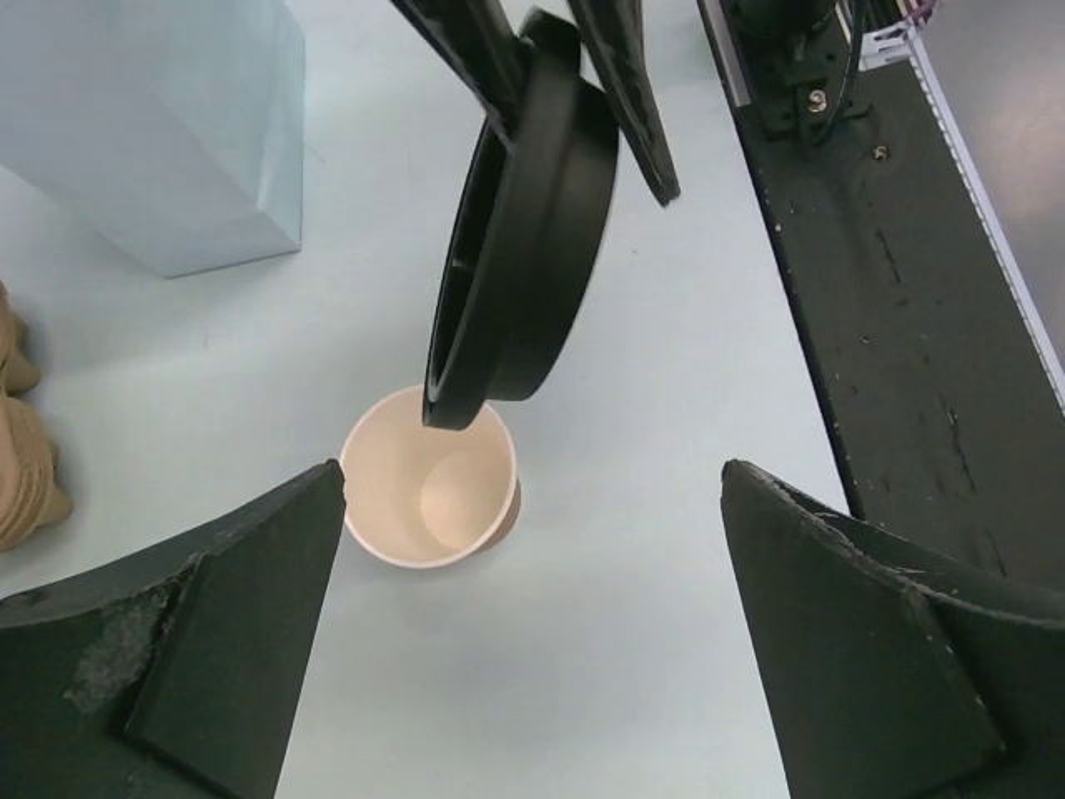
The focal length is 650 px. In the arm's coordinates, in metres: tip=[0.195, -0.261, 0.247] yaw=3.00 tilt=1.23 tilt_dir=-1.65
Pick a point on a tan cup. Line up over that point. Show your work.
Tan cup: at (430, 495)
Where the gripper would land: (608, 572)
Offset right in the image ≈ -0.106 m
Offset up in the image ≈ 0.048 m
Image right, in the arm's axes = (cos(yaw), sin(yaw)) = (cos(3.00), sin(3.00)) = (-0.990, 0.141)
Image up, in the arm's axes = (-sin(yaw), cos(yaw)) = (-0.141, -0.990)
Move = offset right × image right + offset up × image up = -0.106 × (-0.990, 0.141) + 0.048 × (-0.141, -0.990) = (0.098, -0.062) m
Target = tip + move = (0.195, -0.261) + (0.098, -0.062) = (0.293, -0.323) m
Length of the move = √(0.098² + (-0.062)²) = 0.116 m
Already lined up (within 0.02 m)? 0.116 ≥ 0.02, so no
